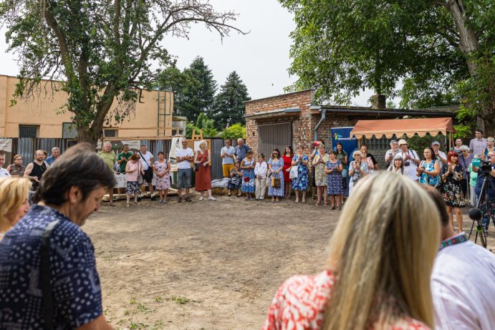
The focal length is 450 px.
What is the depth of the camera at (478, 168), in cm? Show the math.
Endpoints: (471, 167), (493, 170)
Real size ~ 37.2 cm
Size in the image = sqrt((493 - 471)**2 + (170 - 167)**2) = 22 px
Distance from the camera = focal length * real size / size in the image = 450 * 37.2 / 22 = 760.9 cm
